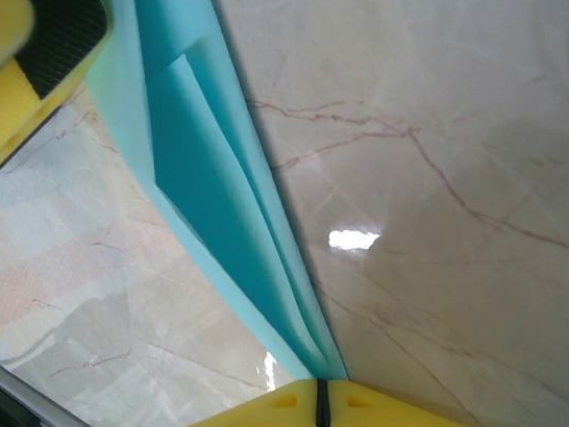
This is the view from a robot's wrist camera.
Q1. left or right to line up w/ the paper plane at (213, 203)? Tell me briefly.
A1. Hmm, left.

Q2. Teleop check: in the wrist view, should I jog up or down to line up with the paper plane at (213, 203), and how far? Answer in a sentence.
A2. I'd say 0.042 meters up.

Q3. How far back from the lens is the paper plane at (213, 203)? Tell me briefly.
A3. Roughly 0.088 meters from the viewpoint.

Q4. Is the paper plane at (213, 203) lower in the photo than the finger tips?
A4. No.

